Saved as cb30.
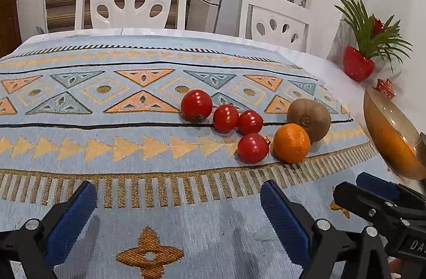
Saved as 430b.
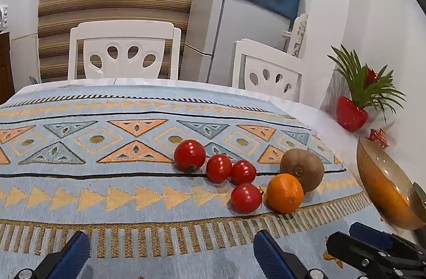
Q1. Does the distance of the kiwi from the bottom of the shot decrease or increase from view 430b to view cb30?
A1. Increase

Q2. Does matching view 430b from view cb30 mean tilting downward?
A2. No

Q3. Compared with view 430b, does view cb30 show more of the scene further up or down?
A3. Down

